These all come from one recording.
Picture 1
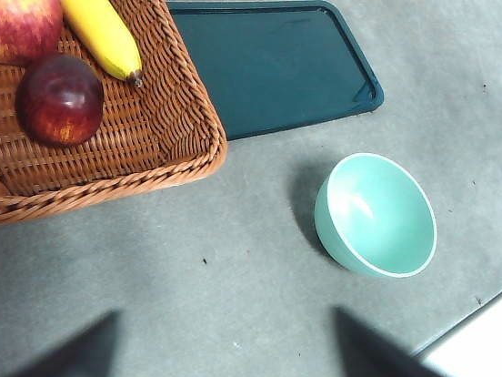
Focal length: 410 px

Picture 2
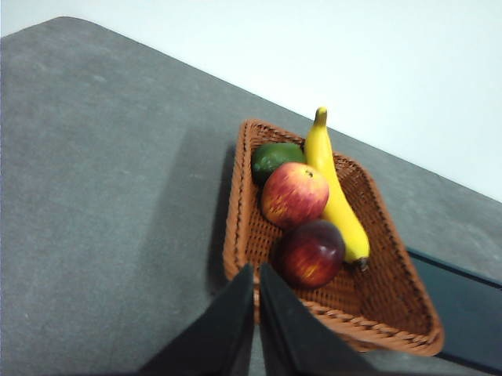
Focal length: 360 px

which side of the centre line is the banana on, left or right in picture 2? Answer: right
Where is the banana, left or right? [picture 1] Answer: left
